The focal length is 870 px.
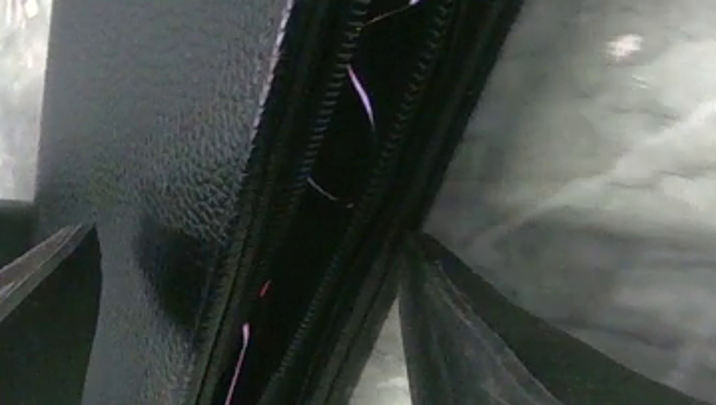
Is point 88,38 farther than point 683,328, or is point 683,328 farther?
point 88,38

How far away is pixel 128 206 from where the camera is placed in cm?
16.3

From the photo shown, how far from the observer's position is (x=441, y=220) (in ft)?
0.491

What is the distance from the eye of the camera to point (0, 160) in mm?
314

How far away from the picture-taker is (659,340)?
0.124 m

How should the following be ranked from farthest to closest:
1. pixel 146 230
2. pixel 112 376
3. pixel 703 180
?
pixel 112 376, pixel 146 230, pixel 703 180

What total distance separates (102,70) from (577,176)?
0.094 metres

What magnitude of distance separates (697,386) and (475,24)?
0.187 feet

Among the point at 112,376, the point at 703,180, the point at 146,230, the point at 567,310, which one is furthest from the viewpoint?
the point at 112,376

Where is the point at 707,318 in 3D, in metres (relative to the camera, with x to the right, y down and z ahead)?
(0.045, 0.015, 0.118)

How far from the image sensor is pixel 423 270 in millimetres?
126

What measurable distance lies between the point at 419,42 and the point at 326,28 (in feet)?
0.053

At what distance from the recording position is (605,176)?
0.124 metres

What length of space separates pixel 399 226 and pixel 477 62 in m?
0.031

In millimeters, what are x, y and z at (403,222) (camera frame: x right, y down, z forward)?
(7, 3, 142)

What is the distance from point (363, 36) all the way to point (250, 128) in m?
0.021

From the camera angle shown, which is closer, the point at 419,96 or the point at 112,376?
the point at 419,96

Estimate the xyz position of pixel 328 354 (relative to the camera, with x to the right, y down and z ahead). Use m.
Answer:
(-0.006, 0.027, 0.157)

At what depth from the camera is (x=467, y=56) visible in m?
0.125

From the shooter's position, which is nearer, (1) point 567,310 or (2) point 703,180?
(2) point 703,180

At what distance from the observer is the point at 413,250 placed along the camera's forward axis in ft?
0.451

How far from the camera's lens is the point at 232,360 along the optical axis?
149 mm

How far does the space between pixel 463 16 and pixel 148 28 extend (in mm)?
56
